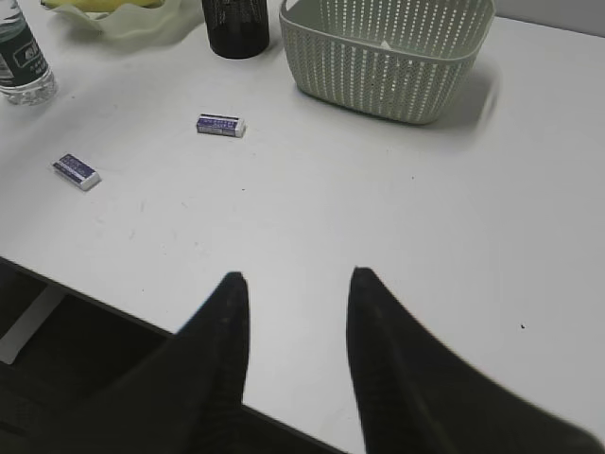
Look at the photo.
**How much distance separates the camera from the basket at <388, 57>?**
Maybe 43.0cm.

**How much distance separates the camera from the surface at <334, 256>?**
Maybe 39.4cm.

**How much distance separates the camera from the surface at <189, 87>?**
Maybe 54.3cm.

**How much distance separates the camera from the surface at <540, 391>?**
Maybe 32.4cm.

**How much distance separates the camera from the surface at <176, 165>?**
Maybe 46.4cm.

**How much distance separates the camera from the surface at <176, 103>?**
Maybe 52.5cm.

